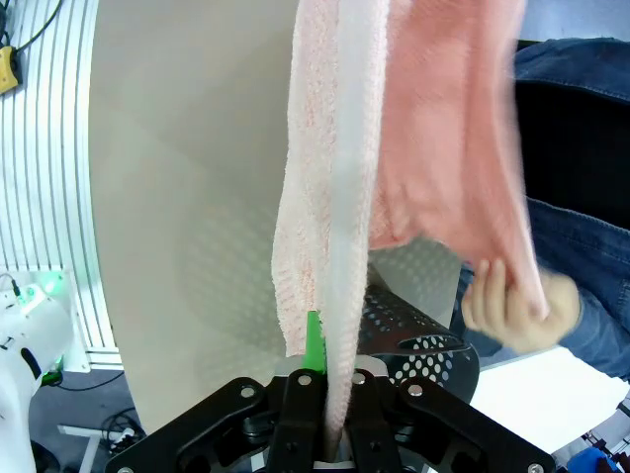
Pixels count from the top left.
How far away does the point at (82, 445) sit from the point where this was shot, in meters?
About 1.588 m
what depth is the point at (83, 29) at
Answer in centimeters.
About 47.5 cm
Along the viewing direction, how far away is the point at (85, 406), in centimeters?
About 152.9 cm
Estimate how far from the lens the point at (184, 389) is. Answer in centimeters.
About 55.7 cm
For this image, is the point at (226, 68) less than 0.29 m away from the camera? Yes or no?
No
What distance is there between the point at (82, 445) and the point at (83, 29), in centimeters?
About 223.6 cm
